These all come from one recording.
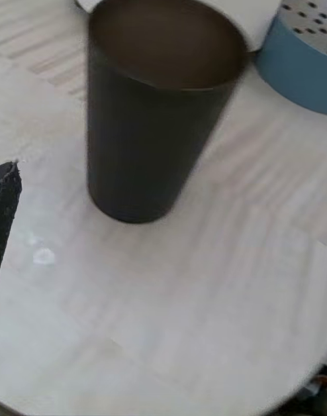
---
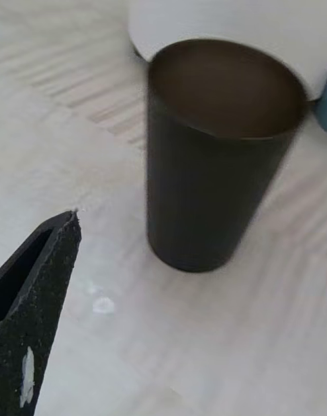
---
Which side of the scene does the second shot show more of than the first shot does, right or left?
left
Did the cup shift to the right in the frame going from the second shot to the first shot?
no
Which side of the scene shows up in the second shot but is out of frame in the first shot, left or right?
left
